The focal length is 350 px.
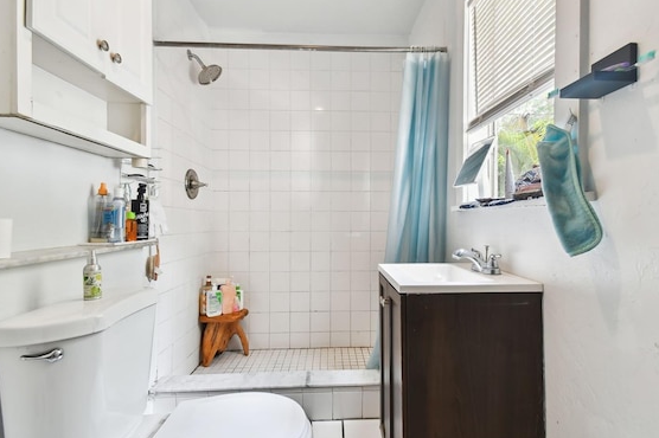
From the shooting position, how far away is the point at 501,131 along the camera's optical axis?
1.44 metres

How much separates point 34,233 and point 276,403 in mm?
948

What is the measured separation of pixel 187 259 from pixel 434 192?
4.95ft

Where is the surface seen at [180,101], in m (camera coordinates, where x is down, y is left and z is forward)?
(-0.70, 0.88, 2.14)

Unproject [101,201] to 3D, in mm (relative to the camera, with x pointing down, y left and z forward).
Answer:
(-63, 862, 1364)

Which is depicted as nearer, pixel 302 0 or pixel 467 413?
pixel 467 413

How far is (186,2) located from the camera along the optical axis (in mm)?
2302

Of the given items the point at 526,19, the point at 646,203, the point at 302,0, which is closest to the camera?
the point at 646,203

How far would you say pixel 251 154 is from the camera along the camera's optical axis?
259cm

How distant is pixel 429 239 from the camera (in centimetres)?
177

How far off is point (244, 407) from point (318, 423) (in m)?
0.60

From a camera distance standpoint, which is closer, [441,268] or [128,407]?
[128,407]

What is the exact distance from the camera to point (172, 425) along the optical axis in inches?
43.3

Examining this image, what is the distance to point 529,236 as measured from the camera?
106 cm

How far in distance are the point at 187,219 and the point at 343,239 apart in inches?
42.0

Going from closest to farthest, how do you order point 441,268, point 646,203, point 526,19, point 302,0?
1. point 646,203
2. point 526,19
3. point 441,268
4. point 302,0

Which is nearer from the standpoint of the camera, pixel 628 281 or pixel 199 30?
pixel 628 281

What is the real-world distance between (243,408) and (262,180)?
1699 mm

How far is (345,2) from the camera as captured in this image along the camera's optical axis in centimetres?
229

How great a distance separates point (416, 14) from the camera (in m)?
2.39

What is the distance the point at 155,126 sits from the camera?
1.87 metres

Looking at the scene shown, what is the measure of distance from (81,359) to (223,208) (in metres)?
1.73

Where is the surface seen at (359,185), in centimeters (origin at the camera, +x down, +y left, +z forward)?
(-25, -23, 258)
